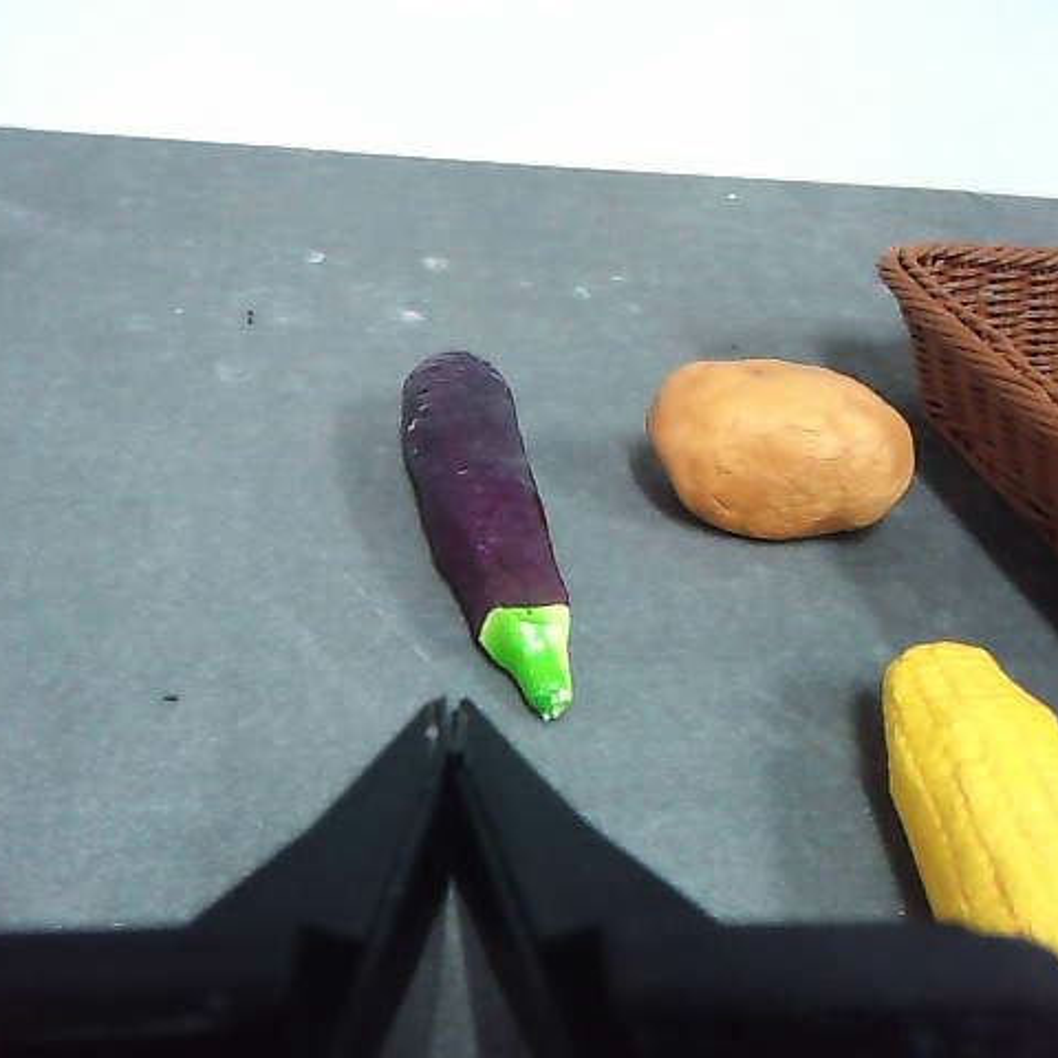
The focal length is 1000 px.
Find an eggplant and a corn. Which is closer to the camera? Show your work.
Eggplant: pixel (481, 503), depth ≈ 31.0 cm
Corn: pixel (1012, 827), depth ≈ 21.7 cm
Compare the depths: 21.7 < 31.0
Answer: corn
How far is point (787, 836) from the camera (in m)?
0.256
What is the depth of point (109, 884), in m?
0.227
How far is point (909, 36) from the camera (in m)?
0.678
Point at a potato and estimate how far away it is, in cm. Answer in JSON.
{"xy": [776, 448], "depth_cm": 33.2}
